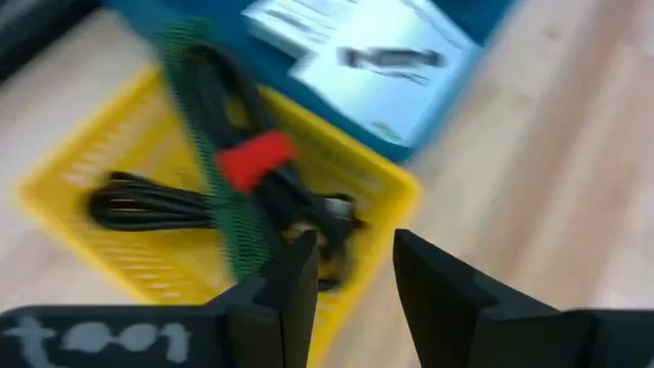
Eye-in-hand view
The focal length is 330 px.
[request] What is the remaining forward travel for the fingers to reach the yellow bin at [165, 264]? Tell me briefly.
[reply] 5.2 cm in the pointing direction.
[request] how much sideways and how much vertical for the gripper to target the yellow bin
Tell me briefly.
[reply] Approximately 9.6 cm left and 4.1 cm down.
[request] TCP to the red strap, side/vertical/depth components? Tell me briefly.
[reply] 4.7 cm left, 1.6 cm up and 4.6 cm forward, gripper frame.
